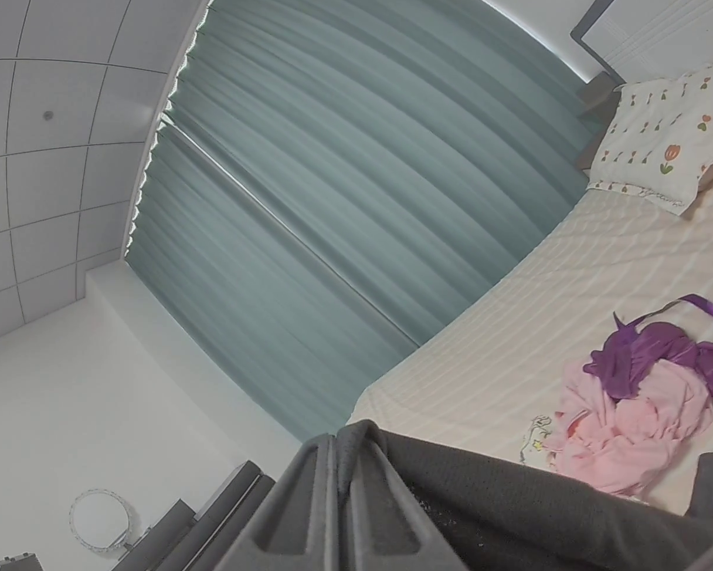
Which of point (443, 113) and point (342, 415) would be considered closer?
point (443, 113)

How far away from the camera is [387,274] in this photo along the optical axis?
183.1cm

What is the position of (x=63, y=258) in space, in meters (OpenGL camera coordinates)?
(-2.579, 0.232, -1.962)

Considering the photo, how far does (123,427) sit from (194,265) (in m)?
1.583

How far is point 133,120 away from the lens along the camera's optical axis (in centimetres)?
175.6

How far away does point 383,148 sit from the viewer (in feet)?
5.142

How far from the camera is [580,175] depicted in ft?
4.249

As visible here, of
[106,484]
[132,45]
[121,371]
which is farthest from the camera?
[121,371]

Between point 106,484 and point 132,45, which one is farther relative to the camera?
point 106,484

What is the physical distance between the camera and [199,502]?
2035mm

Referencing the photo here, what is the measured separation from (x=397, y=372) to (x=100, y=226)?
2.785 metres

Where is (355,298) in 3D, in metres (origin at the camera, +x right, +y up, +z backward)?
(-0.008, -0.084, -1.961)

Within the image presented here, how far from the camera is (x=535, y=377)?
0.639 metres

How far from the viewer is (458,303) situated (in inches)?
68.56

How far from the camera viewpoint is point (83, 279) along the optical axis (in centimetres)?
236.4

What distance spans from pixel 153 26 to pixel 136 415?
10.079ft

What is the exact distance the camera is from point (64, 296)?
2228mm

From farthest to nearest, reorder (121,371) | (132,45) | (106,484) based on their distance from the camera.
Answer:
(121,371), (106,484), (132,45)

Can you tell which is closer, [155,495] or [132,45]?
[132,45]

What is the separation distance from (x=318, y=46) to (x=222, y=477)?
336.3cm

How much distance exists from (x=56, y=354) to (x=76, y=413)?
62.0cm

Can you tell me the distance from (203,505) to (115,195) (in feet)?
9.105

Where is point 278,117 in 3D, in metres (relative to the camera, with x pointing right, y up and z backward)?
(-0.463, 1.029, -1.677)
